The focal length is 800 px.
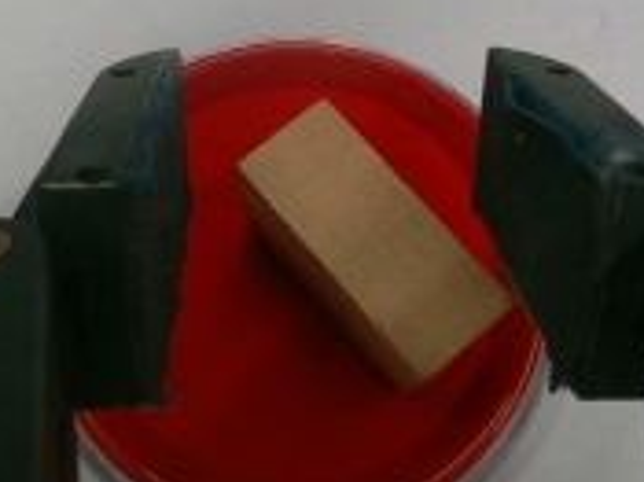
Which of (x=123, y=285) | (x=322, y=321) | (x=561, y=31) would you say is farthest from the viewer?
(x=561, y=31)

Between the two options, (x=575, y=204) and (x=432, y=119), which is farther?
(x=432, y=119)

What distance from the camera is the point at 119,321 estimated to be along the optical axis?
7.2 cm

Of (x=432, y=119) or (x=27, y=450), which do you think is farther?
(x=432, y=119)

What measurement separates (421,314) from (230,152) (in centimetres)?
4.6

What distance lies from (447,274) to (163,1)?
84mm

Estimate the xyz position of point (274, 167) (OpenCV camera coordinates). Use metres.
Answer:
(-0.006, -0.009, 0.101)

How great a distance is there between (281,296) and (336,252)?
0.026m

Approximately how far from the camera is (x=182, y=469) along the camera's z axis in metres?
0.114

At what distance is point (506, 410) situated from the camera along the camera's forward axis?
0.386 feet

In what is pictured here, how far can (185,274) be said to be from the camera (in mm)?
122

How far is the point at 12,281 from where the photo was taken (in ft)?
0.213

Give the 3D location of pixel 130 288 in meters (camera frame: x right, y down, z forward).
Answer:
(-0.017, 0.004, 0.071)

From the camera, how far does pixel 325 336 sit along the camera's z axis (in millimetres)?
120

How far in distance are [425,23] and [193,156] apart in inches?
2.11

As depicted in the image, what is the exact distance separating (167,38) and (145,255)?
8.4 centimetres

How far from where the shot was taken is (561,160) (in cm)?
8.2

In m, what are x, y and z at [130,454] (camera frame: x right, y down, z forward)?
(-0.027, 0.029, 0.113)

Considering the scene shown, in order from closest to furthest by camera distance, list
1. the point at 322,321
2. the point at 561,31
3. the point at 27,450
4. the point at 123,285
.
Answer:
the point at 27,450
the point at 123,285
the point at 322,321
the point at 561,31

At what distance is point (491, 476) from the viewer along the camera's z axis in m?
0.128

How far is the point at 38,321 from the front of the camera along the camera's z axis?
0.061 meters
